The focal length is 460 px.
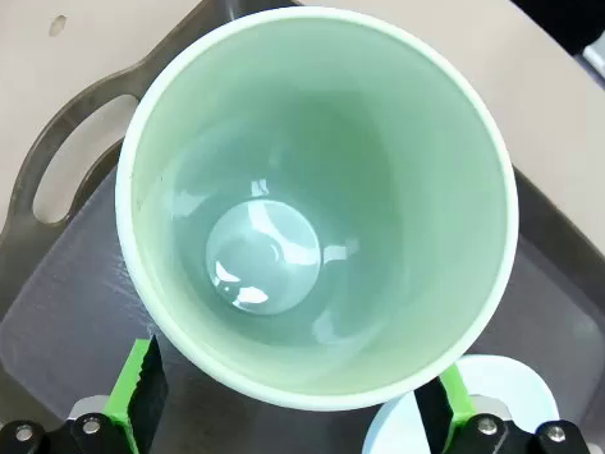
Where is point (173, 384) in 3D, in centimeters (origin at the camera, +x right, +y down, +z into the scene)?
(-6.8, 8.4, 23.1)

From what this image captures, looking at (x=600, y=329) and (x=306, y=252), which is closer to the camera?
(x=306, y=252)

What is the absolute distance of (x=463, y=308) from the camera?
0.10m

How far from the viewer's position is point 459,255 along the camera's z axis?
11.3 centimetres

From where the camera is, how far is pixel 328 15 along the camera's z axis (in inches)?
3.91

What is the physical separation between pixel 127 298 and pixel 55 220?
0.06 m

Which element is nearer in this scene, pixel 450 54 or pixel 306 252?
pixel 306 252

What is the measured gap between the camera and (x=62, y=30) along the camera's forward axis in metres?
0.25

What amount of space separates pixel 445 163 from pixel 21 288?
0.23 m

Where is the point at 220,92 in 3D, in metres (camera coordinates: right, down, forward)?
(-0.021, -0.035, 0.116)

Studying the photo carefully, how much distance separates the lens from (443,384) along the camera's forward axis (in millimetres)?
112

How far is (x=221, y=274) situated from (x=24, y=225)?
0.11m

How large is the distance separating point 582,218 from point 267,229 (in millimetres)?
234

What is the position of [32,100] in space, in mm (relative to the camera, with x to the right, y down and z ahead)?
(-164, -77, 243)

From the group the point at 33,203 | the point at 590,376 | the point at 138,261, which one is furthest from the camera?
the point at 590,376

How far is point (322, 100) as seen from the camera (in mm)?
132

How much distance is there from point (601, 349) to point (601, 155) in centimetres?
14.8

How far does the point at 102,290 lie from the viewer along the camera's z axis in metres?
0.23

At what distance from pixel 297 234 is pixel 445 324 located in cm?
12.7

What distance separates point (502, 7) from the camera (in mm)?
312

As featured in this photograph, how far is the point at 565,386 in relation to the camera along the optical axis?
27.3 centimetres

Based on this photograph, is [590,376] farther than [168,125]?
Yes

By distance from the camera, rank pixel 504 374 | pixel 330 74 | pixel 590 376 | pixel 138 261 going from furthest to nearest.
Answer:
pixel 590 376 > pixel 504 374 > pixel 330 74 > pixel 138 261
